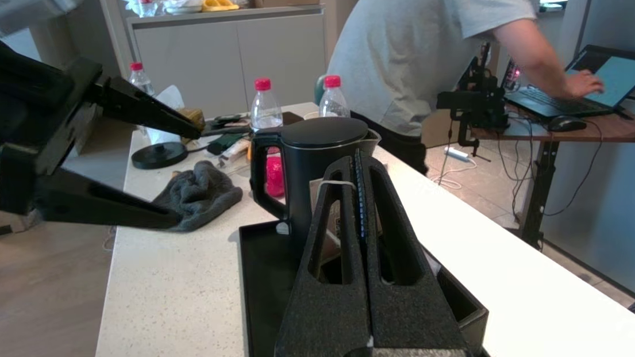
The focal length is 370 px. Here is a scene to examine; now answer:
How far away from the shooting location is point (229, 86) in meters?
2.19

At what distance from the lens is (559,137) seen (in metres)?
1.01

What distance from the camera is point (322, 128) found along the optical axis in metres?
0.51

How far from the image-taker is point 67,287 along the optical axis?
6.070ft

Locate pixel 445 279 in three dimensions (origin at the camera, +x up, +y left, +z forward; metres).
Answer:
(-0.105, -0.133, 0.382)

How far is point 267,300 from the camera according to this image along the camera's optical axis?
19.36 inches

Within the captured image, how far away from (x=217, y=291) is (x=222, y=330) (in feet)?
0.24

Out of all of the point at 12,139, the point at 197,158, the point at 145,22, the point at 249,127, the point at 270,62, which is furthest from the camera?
the point at 270,62

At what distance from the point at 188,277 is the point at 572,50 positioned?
1655 mm

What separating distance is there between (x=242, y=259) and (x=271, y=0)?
1987 mm

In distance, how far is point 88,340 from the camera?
5.037 ft

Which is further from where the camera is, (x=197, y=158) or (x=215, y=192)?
(x=197, y=158)

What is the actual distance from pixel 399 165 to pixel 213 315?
1.699 ft

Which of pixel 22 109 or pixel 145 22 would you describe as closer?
pixel 22 109

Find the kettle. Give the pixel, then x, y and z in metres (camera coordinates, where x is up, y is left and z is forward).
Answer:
(323, 150), at (0.035, -0.007, 0.463)

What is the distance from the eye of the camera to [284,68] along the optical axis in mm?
2271

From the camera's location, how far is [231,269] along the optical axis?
56.2 cm

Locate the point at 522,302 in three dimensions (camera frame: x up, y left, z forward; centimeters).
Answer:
(-15.3, -25.3, 45.0)
